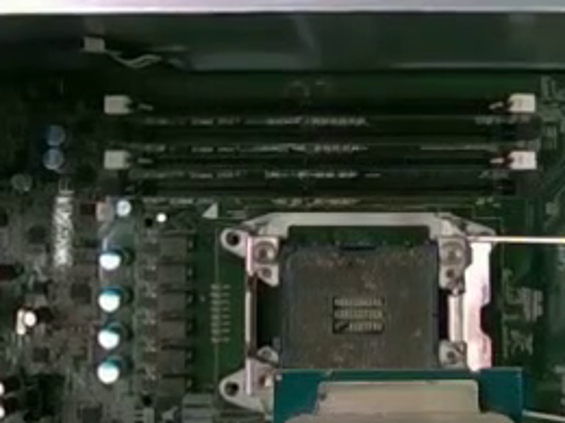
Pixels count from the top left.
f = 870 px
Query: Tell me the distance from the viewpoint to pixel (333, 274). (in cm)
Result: 32.3 cm
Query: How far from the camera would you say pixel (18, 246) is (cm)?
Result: 33.8 cm
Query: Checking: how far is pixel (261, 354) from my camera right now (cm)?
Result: 32.7 cm
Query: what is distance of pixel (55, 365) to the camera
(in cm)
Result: 33.8 cm
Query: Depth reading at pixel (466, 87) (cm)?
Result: 31.8 cm
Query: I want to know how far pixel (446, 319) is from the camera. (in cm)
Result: 31.6 cm
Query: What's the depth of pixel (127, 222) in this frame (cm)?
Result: 33.3 cm
